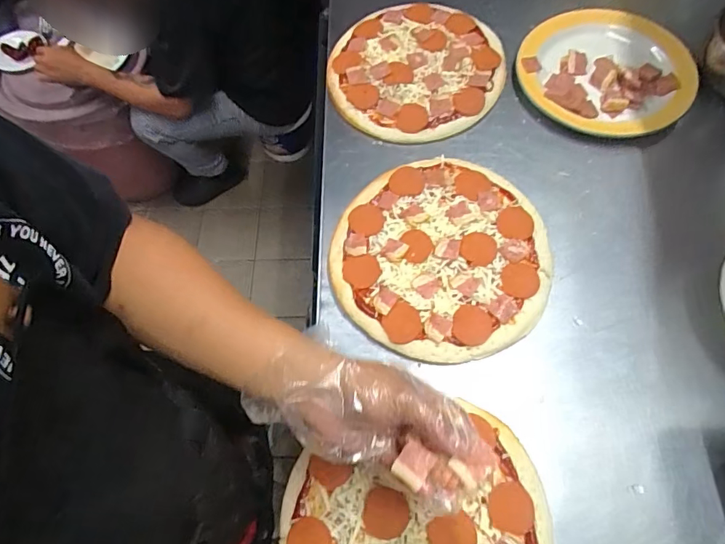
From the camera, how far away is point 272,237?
167.9 centimetres

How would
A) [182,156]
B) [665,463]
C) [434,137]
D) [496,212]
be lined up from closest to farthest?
[665,463]
[496,212]
[434,137]
[182,156]

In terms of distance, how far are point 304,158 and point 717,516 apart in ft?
4.95

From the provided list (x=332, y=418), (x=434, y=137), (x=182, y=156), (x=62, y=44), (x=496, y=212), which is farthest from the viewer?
(x=182, y=156)

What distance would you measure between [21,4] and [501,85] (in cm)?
209.5

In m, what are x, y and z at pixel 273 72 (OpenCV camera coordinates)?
(-0.256, -0.573, 1.341)

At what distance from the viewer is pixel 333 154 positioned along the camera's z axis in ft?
2.25

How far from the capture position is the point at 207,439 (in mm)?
375

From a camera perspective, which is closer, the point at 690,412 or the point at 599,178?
the point at 690,412

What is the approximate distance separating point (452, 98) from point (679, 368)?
45.3 centimetres

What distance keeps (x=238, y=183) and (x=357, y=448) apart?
161.0cm

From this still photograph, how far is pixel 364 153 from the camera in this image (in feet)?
2.22

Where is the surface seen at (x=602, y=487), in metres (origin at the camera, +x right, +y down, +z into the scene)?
(0.245, 0.220, 0.475)

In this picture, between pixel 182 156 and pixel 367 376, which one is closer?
pixel 367 376

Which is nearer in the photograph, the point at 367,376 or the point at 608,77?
the point at 367,376

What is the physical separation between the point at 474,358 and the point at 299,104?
109.8cm

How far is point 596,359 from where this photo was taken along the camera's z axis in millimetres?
530

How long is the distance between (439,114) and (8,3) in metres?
2.14

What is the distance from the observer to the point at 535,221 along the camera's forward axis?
580 millimetres

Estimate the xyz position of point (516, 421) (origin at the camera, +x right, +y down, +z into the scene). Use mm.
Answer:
(166, 162, 504)

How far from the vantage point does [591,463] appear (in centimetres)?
48.4

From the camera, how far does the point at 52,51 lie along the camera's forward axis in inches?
46.51

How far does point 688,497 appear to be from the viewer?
0.47 m
